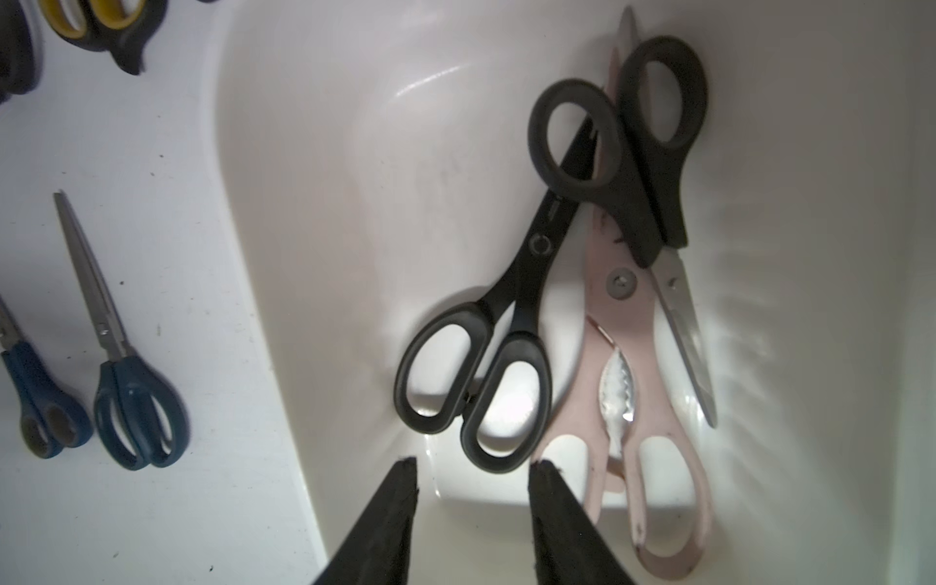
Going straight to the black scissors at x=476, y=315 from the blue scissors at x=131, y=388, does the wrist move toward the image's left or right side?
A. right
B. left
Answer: A
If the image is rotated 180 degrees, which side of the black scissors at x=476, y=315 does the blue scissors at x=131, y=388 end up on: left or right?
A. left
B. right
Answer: B
